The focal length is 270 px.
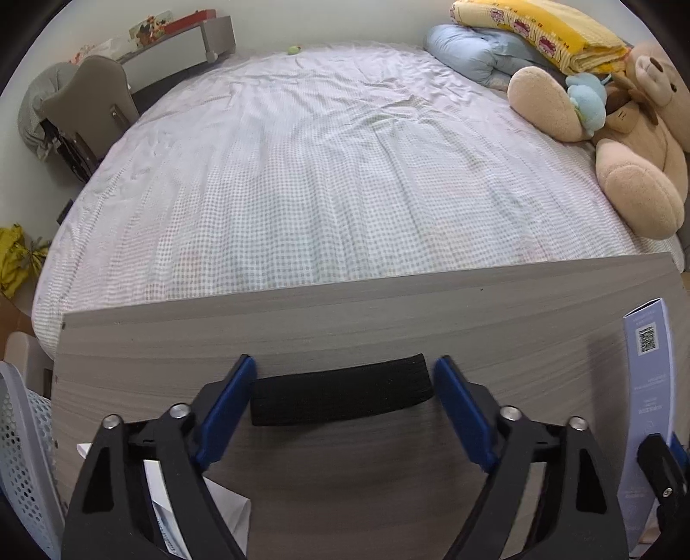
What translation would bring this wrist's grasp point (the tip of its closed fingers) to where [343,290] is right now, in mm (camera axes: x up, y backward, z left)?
(34, -9, 1)

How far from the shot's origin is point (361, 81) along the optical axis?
0.534 metres

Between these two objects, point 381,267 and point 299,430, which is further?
point 381,267

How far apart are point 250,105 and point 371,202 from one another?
434mm

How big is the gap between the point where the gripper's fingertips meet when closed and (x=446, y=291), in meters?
0.065

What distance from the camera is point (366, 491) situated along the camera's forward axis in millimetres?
92

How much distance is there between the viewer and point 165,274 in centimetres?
25.5

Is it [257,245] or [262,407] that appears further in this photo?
[257,245]

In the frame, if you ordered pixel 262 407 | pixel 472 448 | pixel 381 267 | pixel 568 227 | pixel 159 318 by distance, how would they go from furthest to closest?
pixel 568 227 > pixel 381 267 > pixel 159 318 > pixel 262 407 > pixel 472 448

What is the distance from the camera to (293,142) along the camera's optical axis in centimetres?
36.8

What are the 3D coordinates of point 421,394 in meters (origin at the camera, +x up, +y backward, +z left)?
(-0.044, -0.101, -0.031)

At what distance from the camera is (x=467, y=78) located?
640mm

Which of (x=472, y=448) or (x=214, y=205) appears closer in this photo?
(x=472, y=448)

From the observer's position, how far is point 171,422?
0.062 metres

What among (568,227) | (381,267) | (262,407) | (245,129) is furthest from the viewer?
(245,129)

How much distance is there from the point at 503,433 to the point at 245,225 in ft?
0.997

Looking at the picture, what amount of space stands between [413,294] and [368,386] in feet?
0.201

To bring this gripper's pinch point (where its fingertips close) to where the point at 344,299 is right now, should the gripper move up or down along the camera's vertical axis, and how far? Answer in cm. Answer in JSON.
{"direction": "up", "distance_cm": 2.9}

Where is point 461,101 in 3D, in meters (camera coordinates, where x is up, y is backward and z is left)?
(0.471, -0.497, -0.292)

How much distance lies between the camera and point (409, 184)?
31.6 centimetres

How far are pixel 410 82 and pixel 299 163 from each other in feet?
1.656

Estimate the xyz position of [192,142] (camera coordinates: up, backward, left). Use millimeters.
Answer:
(290, -401, 303)

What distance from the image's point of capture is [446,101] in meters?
0.490

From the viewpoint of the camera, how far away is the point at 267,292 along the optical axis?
0.139 metres

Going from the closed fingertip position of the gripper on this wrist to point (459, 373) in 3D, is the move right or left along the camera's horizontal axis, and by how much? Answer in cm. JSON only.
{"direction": "right", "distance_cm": 4.6}

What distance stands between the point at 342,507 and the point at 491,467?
2.88 inches

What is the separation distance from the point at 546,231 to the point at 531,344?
267 millimetres
